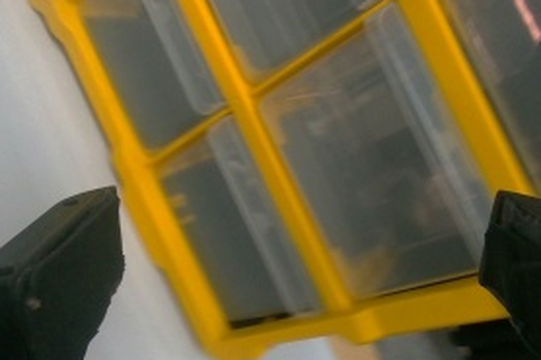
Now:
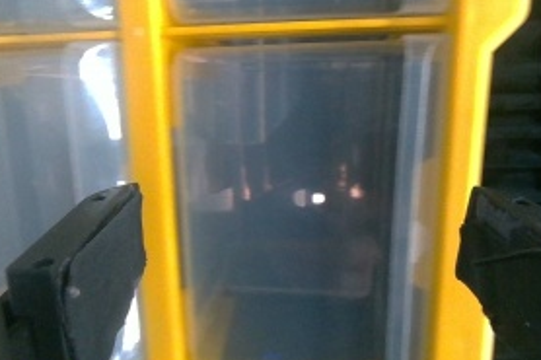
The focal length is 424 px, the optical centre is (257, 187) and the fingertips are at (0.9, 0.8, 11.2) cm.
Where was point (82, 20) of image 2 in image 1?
[364, 0]
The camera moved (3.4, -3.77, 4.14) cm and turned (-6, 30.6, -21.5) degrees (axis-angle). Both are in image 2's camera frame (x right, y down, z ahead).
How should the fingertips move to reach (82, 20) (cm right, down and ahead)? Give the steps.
Same point in image 1: (364, 0)
Lens distortion: small
Without the rotation = (364, 0) rotated by (6, -30.6, 21.5) degrees = (209, -37)
Parallax in x = 209 - 82 = 127 px
Pixels from centre = 209 - 257 = -48 px
Depth = (focal length * move right - pixels from centre * move ahead) / parallax = (424 * 3.4 - (-48) * 4.14) / 127 = (1441.6 - (-198.72)) / 127 = 1640.32 / 127 = 12.9 cm
Right of the camera = (x - centre x) * depth / focal length = (82 - 257) * 12.9 / 424 = -5.3 cm
Down from the camera = (y - centre y) * depth / focal length = (20 - 187) * 12.9 / 424 = -5.1 cm
Offset = (right, down, depth) - fingertips = (-5.3, -5.1, 12.9) - (0.9, 0.8, 11.2) = (-6.2, -5.9, 1.7) cm
Would closing now pinch that exact spot? no
